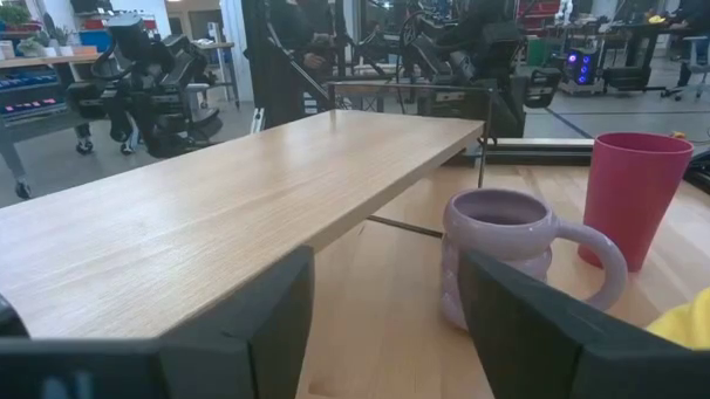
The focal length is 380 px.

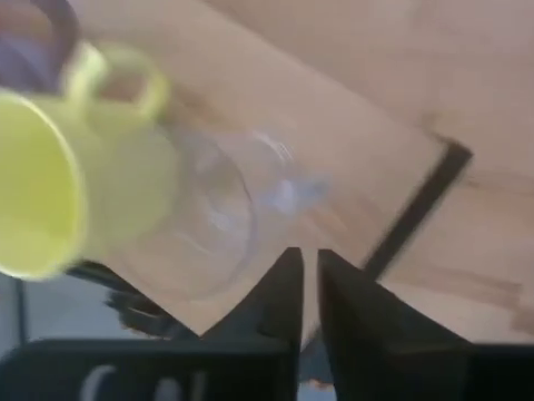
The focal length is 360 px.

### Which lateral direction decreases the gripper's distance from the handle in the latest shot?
Left

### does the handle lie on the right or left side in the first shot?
Right

